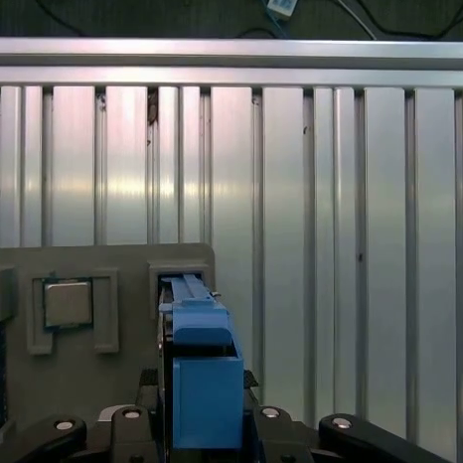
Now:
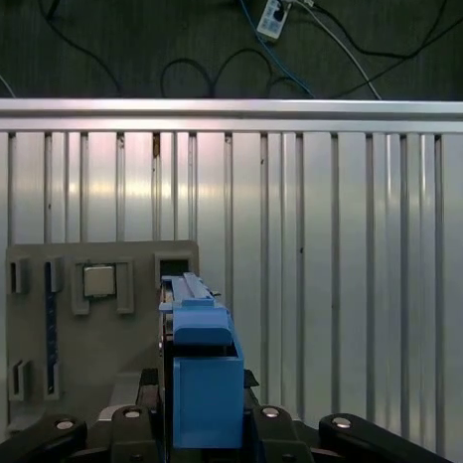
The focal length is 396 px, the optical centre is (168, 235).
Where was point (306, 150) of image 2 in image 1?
[369, 114]
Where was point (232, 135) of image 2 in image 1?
[263, 92]
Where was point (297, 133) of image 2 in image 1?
[356, 89]
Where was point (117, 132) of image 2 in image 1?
[96, 87]
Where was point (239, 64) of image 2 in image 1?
hidden
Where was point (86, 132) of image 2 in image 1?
[51, 87]
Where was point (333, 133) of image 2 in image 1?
[408, 90]
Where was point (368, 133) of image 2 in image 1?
[457, 90]
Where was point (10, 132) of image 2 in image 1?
out of view
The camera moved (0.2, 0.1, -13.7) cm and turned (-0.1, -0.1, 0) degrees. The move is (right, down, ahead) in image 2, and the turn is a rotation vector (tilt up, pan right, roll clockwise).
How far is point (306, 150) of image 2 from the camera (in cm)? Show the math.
Match in image 1: (369, 114)
Lens distortion: small
With the camera's turn undone = (369, 114) rotated by (0.1, 0.1, 0) degrees = (370, 113)
Disparity in x = 370 - 306 = 64 px
Pixels from centre = 370 - 168 = 202 px
Depth = (focal length * move right - pixels from centre * move ahead) / disparity = (396 * 0.2 - 202 * (-13.7)) / 64 = (79.2 - (-2767.4)) / 64 = 2846.6 / 64 = 44.5 cm
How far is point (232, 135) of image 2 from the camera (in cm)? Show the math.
Match in image 1: (263, 92)
Lens distortion: small
With the camera's turn undone = (263, 92) rotated by (0.1, 0.1, 0) degrees = (264, 91)
Disparity in y = 91 - 135 = -44 px
Pixels from centre = 91 - 235 = -144 px
Depth = (focal length * move down - pixels from centre * move ahead) / disparity = (396 * 0.1 - (-144) * (-13.7)) / (-44) = (39.6 - 1972.8) / (-44) = -1933.2 / (-44) = 43.9 cm
